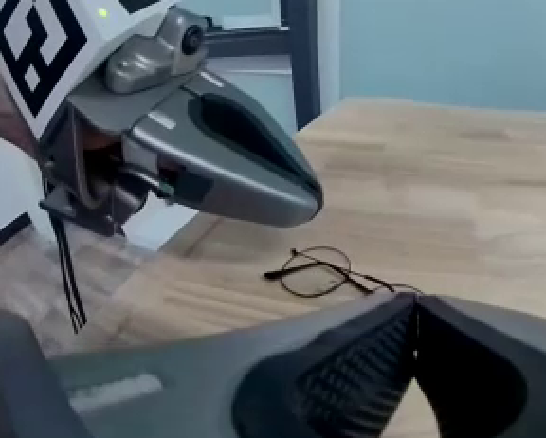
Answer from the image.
(1) 0.12 m: is pixel (x=488, y=332) farther than that from the camera?
A. No
B. Yes
Solution: A. No
(2) Which is closer to the camera if you compare pixel (x=421, y=10) and pixel (x=315, y=306)?
A. pixel (x=315, y=306)
B. pixel (x=421, y=10)
Solution: A. pixel (x=315, y=306)
(3) Estimate the distance between the camera and pixel (x=325, y=273).
A. 0.35 m
B. 0.23 m
C. 0.15 m
Solution: B. 0.23 m
(4) How far are pixel (x=488, y=332) and pixel (x=421, y=10) from each other?
A. 1.04 m
B. 0.70 m
C. 1.55 m
Solution: A. 1.04 m
(5) Between pixel (x=315, y=306) and pixel (x=325, y=273), how far is it?
A. 0.07 m
B. 0.01 m
C. 0.14 m
D. 0.03 m
Solution: D. 0.03 m
(6) I want to know how far pixel (x=363, y=198) is from the camera.
A. 0.19 m
B. 0.30 m
Solution: B. 0.30 m
(7) quick check: pixel (x=465, y=207) or pixel (x=435, y=173) closer to cam?
A. pixel (x=465, y=207)
B. pixel (x=435, y=173)
Solution: A. pixel (x=465, y=207)
(8) Can you estimate how far pixel (x=435, y=173) is from pixel (x=363, y=198)?
A. 0.05 m
B. 0.11 m
C. 0.03 m
Solution: B. 0.11 m
